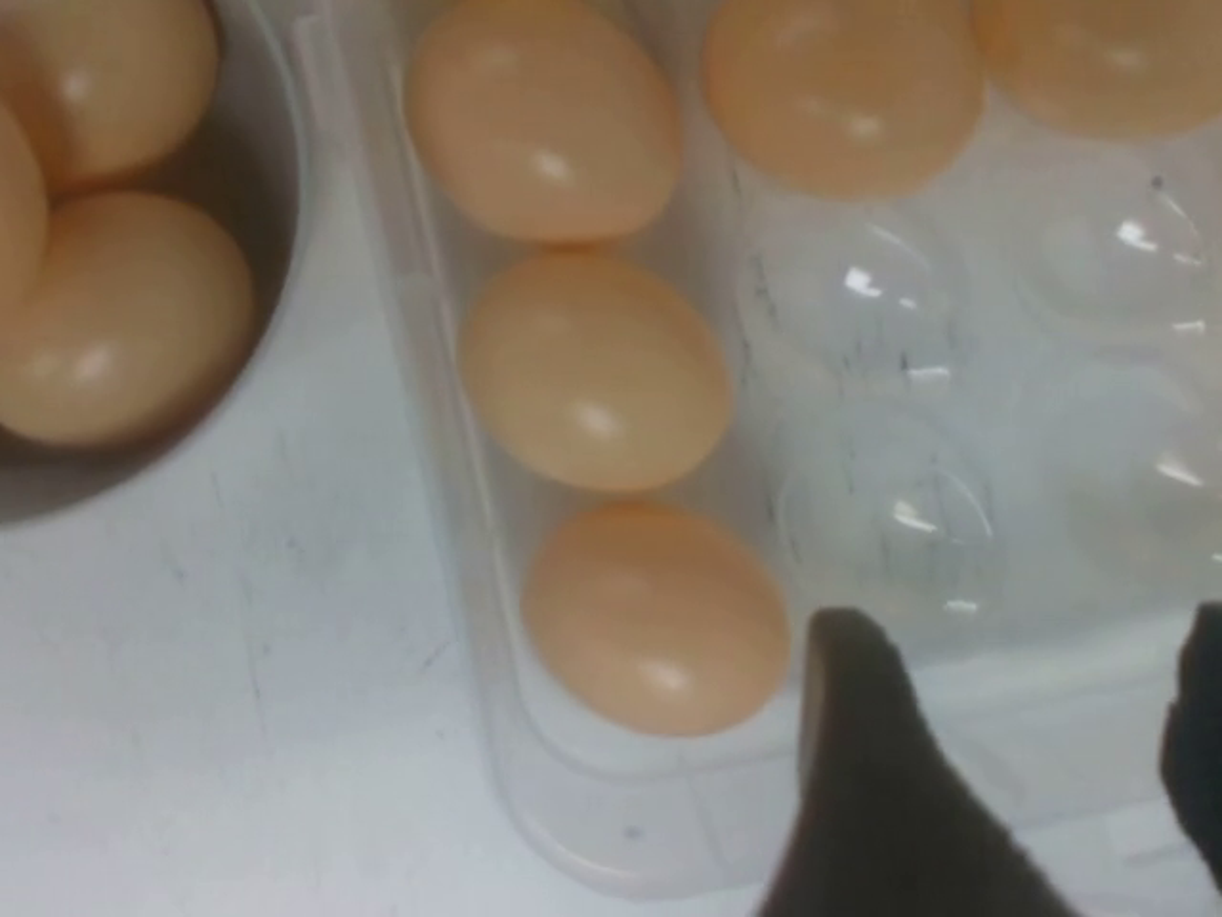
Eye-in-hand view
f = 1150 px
- Could you tell me whether the oval plastic egg seen at column 655, row 616 would fit into a gap 1 inch wide? Write 1 for yes and 0 for no.
- 0
